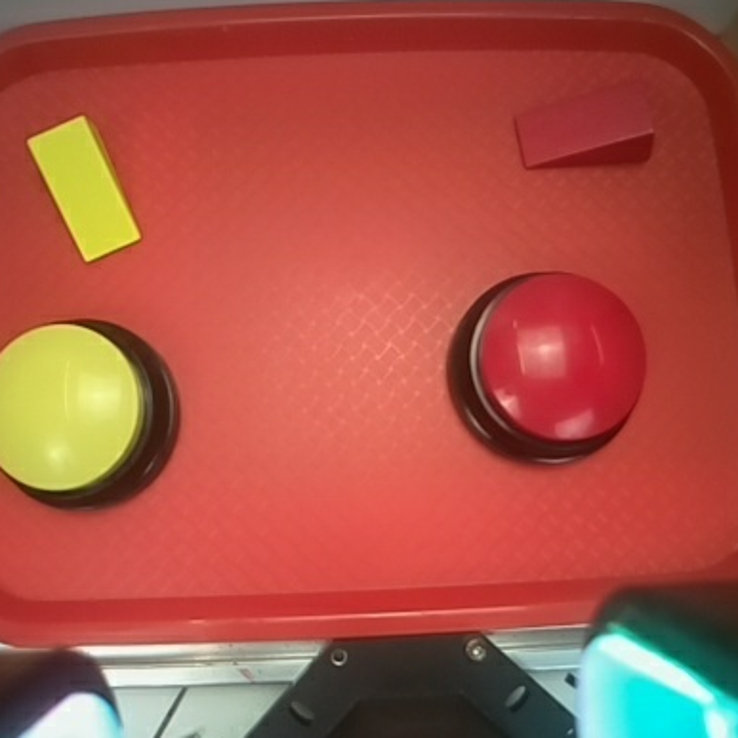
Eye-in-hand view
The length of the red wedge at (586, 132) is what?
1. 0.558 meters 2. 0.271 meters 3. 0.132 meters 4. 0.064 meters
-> 4
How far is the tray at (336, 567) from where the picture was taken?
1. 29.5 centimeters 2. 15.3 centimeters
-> 1
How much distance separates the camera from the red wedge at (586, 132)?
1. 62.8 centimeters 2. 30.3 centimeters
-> 2
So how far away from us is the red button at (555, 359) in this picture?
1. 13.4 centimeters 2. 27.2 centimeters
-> 2
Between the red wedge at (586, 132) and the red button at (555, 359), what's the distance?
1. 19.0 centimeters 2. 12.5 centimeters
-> 2
